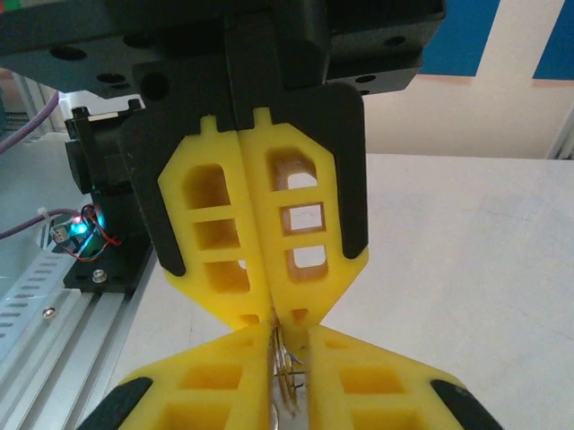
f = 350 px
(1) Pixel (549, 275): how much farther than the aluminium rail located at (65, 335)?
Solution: 9.2 cm
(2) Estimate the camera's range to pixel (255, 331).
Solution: 8.4 cm
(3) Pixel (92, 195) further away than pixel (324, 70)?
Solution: yes
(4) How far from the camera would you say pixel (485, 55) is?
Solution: 61.1 cm
